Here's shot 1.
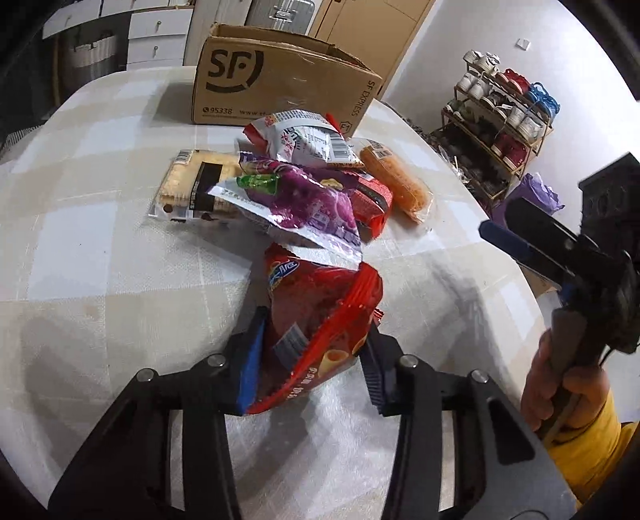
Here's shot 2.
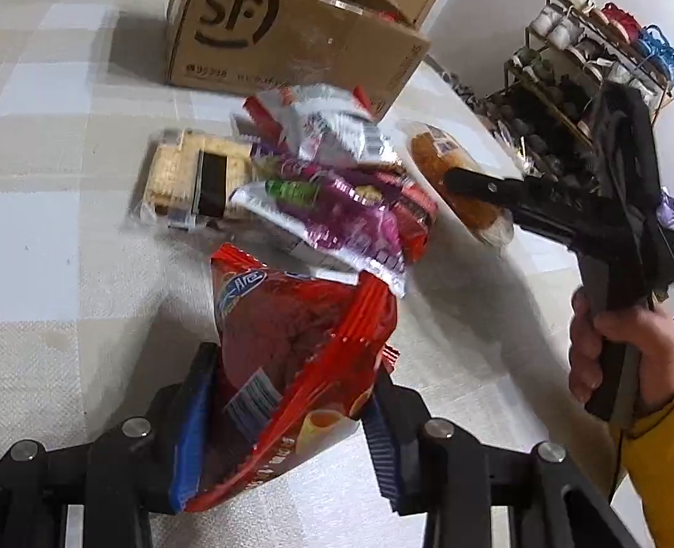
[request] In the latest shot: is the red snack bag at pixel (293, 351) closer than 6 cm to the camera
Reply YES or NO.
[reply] NO
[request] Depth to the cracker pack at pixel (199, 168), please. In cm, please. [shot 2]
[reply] I'd estimate 22.1 cm.
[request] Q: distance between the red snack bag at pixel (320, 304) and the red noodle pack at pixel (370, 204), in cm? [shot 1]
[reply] approx 13.6 cm
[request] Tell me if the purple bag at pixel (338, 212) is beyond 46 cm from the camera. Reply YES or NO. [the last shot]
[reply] NO
